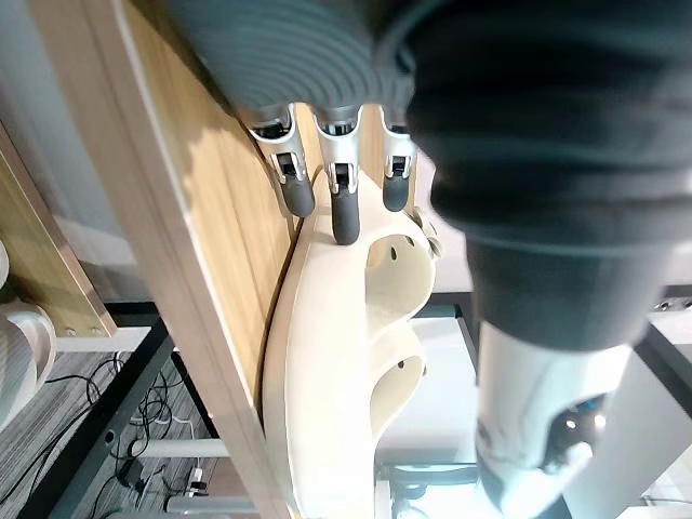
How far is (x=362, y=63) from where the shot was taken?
0.202 ft

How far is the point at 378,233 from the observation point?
0.487ft

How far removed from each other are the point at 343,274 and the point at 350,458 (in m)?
0.070

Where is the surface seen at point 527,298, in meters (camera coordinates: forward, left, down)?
(0.057, -0.030, 0.005)

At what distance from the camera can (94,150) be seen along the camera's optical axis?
0.204ft

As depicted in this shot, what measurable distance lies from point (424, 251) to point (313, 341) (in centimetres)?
8.8

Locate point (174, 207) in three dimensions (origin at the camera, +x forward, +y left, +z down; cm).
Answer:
(6.5, 3.6, -1.3)

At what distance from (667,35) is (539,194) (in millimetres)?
23

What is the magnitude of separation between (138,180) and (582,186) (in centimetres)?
7.7

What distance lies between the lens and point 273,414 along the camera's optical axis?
0.353ft

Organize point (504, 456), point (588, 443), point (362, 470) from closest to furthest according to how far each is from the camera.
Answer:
point (588, 443)
point (504, 456)
point (362, 470)

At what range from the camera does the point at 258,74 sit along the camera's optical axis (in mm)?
65

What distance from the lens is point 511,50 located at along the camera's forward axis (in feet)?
0.145

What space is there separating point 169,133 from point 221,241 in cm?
2.6

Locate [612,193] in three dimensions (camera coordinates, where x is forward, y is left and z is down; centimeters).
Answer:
(4.8, -3.8, -1.1)

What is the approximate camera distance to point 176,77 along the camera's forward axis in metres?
0.060

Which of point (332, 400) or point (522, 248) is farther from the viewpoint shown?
point (332, 400)

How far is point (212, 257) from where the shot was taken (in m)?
0.076

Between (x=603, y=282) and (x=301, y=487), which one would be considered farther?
(x=301, y=487)

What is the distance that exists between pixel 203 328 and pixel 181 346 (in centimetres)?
1.2

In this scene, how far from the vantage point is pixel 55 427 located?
2.774 ft

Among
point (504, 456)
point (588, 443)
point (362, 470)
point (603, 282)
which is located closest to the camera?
point (603, 282)

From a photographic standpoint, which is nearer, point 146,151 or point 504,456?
point 146,151
